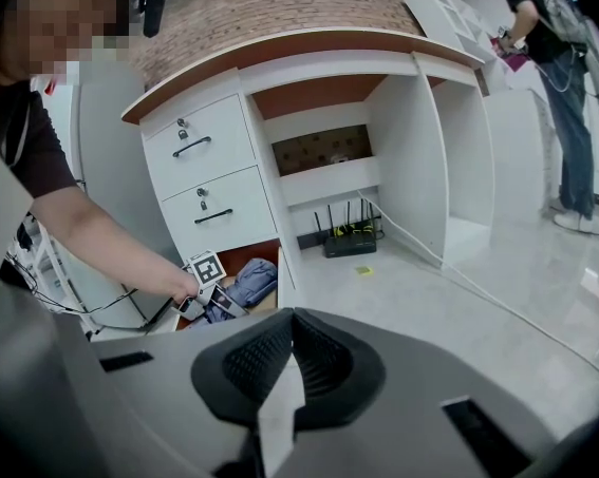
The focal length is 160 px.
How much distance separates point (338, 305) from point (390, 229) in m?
0.53

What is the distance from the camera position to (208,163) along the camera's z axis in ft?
1.06

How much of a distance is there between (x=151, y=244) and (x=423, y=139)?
1233 millimetres

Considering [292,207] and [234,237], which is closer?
[234,237]

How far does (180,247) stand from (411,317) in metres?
0.69

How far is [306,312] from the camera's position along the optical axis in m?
0.10

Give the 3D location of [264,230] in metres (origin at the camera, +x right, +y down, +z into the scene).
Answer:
(-0.087, -0.021, 0.389)

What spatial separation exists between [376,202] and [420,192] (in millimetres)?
340

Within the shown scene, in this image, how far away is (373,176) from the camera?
29.00 inches

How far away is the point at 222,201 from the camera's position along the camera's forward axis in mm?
356

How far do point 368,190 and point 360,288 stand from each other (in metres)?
0.53

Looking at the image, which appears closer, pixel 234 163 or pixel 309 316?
pixel 309 316

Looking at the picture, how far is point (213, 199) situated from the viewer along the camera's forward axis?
35.4 cm

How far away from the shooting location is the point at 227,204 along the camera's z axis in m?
0.36

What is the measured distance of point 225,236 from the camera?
15.30 inches

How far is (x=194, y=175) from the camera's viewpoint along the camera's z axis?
13.01 inches

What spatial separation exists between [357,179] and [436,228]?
17.00 inches

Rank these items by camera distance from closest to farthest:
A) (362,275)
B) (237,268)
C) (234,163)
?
(234,163) < (237,268) < (362,275)

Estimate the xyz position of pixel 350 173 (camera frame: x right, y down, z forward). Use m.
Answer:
(0.253, -0.321, 0.730)

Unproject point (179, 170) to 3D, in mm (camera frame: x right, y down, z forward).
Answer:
(-307, -173, 323)

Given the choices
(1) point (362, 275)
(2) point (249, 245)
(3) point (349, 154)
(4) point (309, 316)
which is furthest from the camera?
(3) point (349, 154)

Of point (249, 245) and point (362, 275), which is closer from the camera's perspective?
point (249, 245)

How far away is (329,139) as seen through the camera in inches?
30.25
